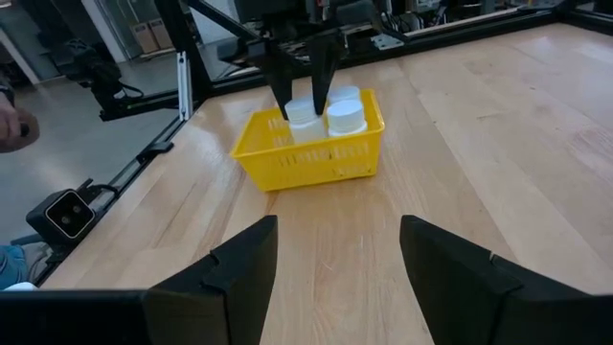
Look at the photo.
[request] Camera distance of the basket @ (316, 158), in cm? Answer in JSON.
[reply] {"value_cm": 30.8}
[request] What's the camera depth reading for the surface at (531, 73), in cm? Answer in JSON.
[reply] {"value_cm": 43.1}
[request] the depth at the surface at (60, 325), in cm? Answer in JSON.
[reply] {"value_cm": 3.6}
[request] Report the depth value at the surface at (21, 255). Give it in cm. Answer in JSON.
[reply] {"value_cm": 78.7}
[request] How far off is the surface at (504, 64) from whoever took this picture, in cm? Answer in JSON.
[reply] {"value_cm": 47.6}
[request] Depth reading at the surface at (474, 189), in cm? Answer in JSON.
[reply] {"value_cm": 27.5}
